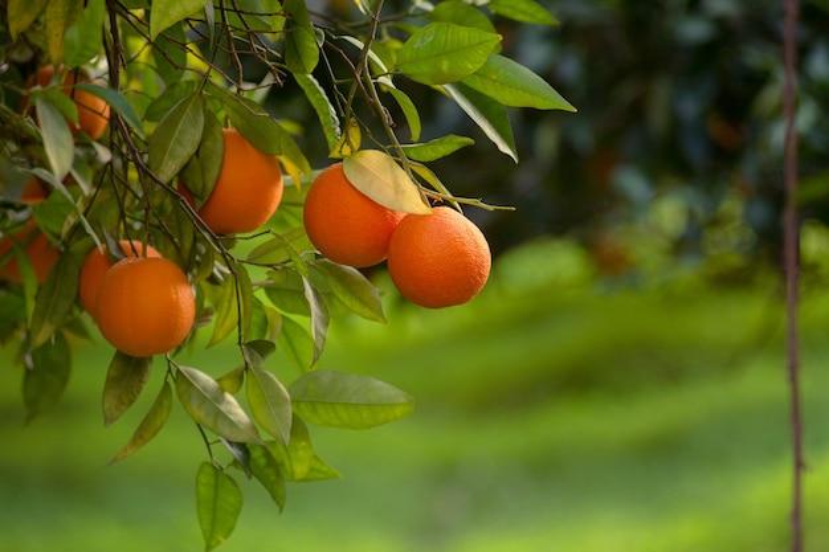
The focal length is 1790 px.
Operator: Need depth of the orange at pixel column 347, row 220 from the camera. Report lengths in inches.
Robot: Approximately 49.8 in
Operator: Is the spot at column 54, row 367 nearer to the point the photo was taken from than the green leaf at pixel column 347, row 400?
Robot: No
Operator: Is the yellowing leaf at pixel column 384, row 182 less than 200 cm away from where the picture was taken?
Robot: Yes
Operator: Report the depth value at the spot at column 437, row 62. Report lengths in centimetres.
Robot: Approximately 127.8 cm
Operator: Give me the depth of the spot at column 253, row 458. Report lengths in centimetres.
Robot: Approximately 143.7 cm
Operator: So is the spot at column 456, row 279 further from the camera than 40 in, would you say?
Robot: Yes
